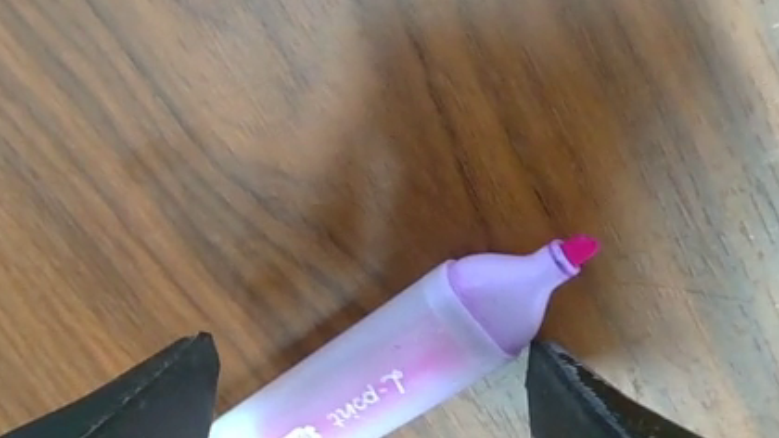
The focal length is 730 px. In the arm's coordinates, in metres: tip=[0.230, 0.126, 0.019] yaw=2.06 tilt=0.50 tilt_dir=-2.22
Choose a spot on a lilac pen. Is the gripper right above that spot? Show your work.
Lilac pen: pixel (464, 322)
Going straight down, the gripper lands at: (368, 359)
Error right in the image ≈ 0.020 m
Error up in the image ≈ 0.013 m
Image right, in the arm's axes = (cos(yaw), sin(yaw)) = (cos(2.06), sin(2.06)) = (-0.470, 0.883)
Image up, in the arm's axes = (-sin(yaw), cos(yaw)) = (-0.883, -0.470)
Move = error right · image right + error up · image up = 0.020 · (-0.470, 0.883) + 0.013 · (-0.883, -0.470) = (-0.021, 0.012) m
Goal = tip + move = (0.230, 0.126) + (-0.021, 0.012) = (0.209, 0.138) m
Length of the move = √((-0.021)² + 0.012²) = 0.024 m
Lined up (within 0.02 m)? 0.024 ≥ 0.02, so no
